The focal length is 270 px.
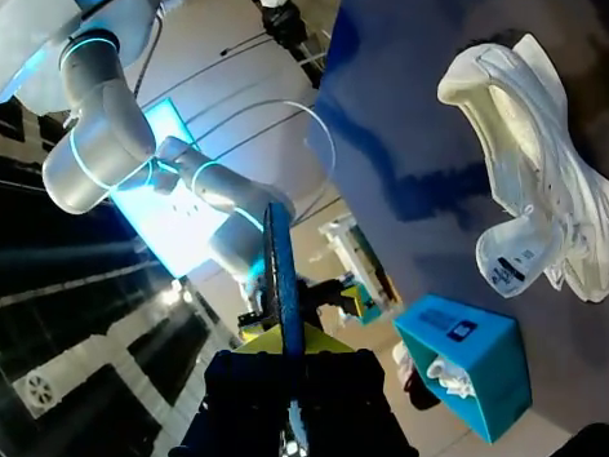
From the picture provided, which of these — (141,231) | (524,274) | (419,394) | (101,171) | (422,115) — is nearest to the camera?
(524,274)

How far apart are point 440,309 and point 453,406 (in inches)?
12.22

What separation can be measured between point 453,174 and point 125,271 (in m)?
5.820

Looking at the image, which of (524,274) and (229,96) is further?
(229,96)

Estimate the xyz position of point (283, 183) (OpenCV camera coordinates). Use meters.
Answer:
(-0.173, -0.362, 2.199)

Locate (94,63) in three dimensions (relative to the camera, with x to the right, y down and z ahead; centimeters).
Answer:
(-33.8, -26.3, 28.1)

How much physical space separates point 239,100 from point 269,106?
0.262 m

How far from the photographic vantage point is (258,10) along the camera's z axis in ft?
6.419

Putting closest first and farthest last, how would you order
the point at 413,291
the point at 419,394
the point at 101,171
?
the point at 101,171, the point at 413,291, the point at 419,394

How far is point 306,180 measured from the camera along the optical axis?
2232 mm

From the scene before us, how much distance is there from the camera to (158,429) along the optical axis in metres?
3.468

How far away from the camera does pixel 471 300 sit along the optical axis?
1.696 ft

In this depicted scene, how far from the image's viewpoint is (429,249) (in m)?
0.603

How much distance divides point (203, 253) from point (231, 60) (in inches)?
65.48

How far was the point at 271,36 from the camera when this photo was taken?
2025 millimetres

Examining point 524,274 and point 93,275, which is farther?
point 93,275

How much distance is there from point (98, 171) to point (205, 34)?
95.24 inches

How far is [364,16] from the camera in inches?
12.84

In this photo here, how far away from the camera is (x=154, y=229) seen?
5.161ft

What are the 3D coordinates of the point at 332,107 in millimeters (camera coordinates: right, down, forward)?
(72, -307, 646)

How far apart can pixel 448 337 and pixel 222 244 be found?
1.618 feet

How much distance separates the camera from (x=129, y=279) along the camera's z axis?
4.640 m

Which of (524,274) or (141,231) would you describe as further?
(141,231)
